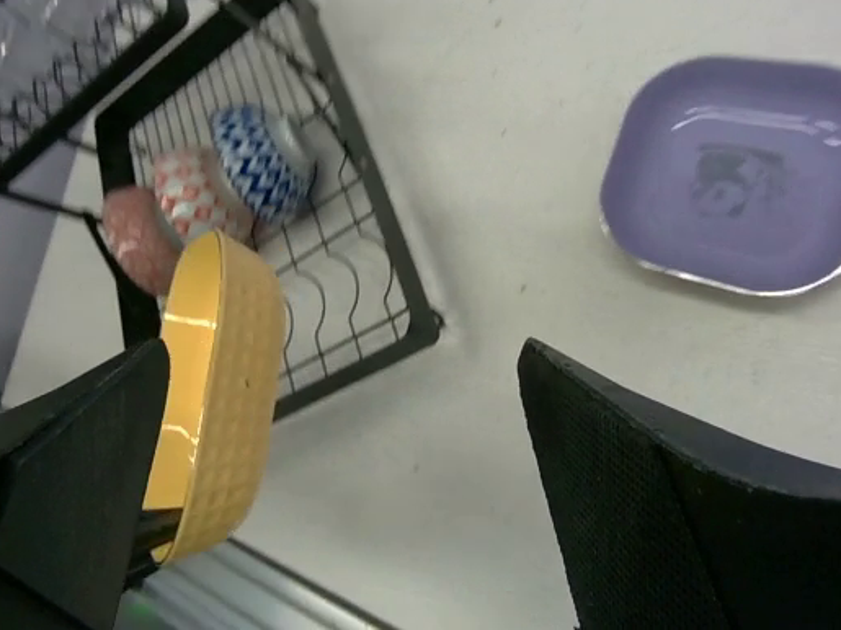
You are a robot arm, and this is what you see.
After a horizontal flip (left swapped with right), which half of the image would the yellow plate located at column 226, row 385 be in, right or left?

right

Would a gripper starting at the left edge of the image have more or less risk of hitting the yellow plate located at column 226, row 385 than one at the right edge?

more

